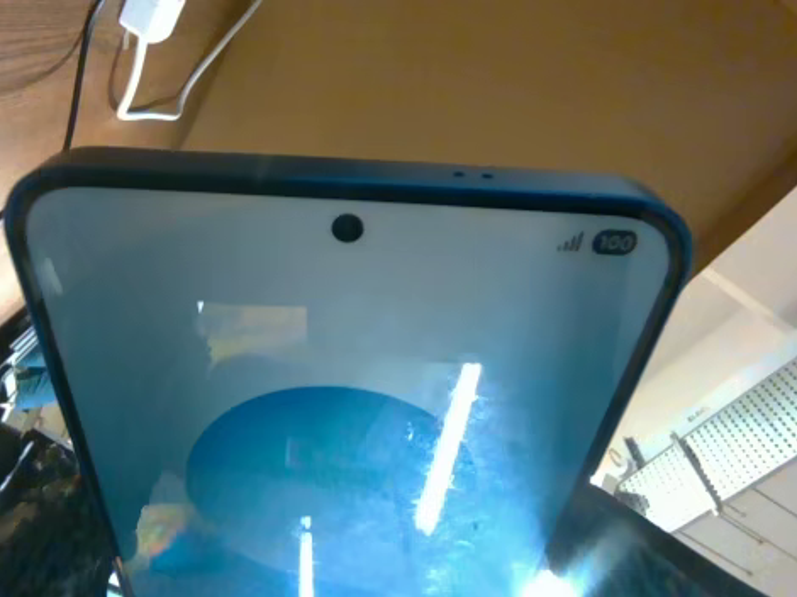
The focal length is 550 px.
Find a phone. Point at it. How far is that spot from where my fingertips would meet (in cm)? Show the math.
Where the fingertips would meet: at (334, 500), depth: about 9.5 cm
Phone: at (348, 333), depth: about 7.3 cm
Ahead = object depth - fingertip depth = 7.3 - 9.5 = -2.2 cm
Right of the fingertips: about 0.2 cm
Down from the fingertips: about -3.0 cm
Straight-line distance = sqrt(ahead^2 + right^2 + down^2) = sqrt((-2.2)^2 + 0.2^2 + (-3.0)^2) = 3.7 cm
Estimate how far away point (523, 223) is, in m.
0.07
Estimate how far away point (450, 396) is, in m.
0.08
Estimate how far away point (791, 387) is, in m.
2.36
